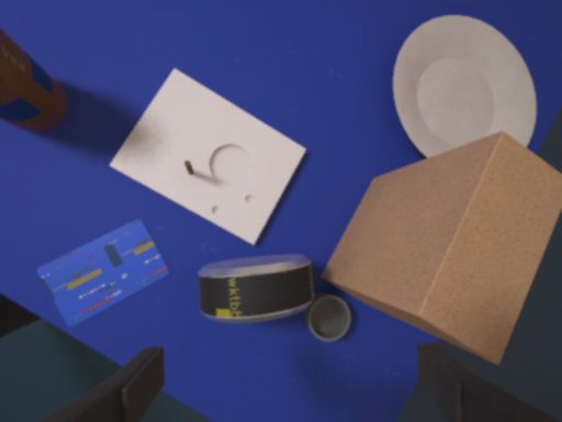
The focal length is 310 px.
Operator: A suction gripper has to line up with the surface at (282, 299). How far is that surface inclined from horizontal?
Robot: 16 deg.
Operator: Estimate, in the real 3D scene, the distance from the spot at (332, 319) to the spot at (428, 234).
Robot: 6 in.
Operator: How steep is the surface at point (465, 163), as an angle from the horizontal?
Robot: 90 deg.
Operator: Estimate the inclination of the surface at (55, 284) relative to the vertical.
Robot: 90 deg.
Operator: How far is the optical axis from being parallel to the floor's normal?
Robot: 12 deg.
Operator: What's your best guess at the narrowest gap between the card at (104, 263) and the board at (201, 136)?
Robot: 1 in.
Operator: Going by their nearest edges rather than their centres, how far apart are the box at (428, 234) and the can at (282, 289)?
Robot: 1 in.
